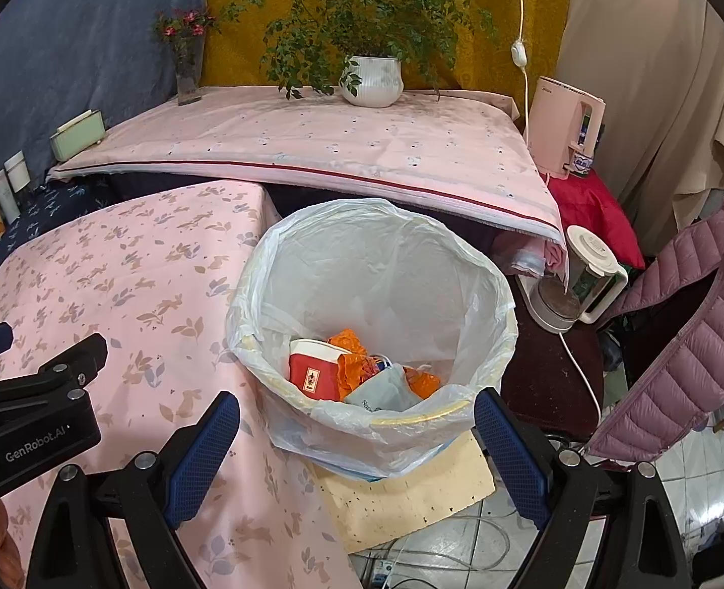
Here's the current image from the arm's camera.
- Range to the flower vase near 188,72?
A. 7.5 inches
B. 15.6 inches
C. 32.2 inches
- C
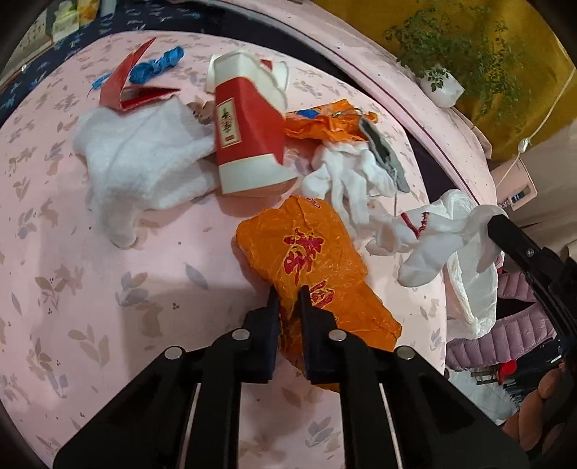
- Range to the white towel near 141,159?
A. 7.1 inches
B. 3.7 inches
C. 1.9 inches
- B
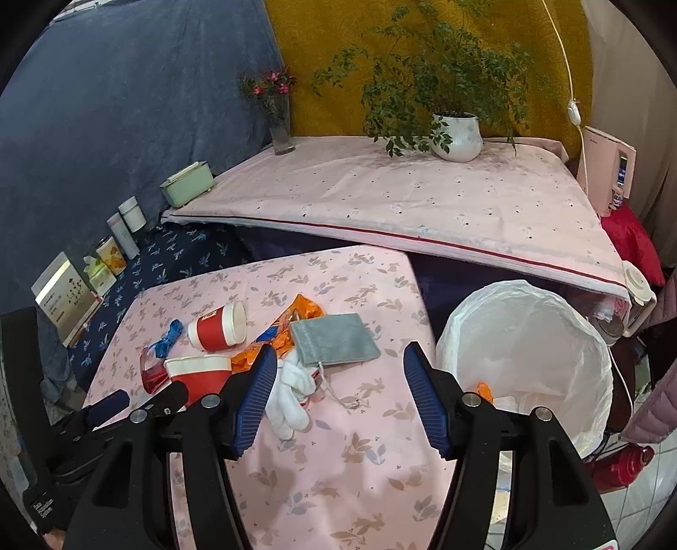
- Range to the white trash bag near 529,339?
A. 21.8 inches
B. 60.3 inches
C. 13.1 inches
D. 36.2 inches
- C
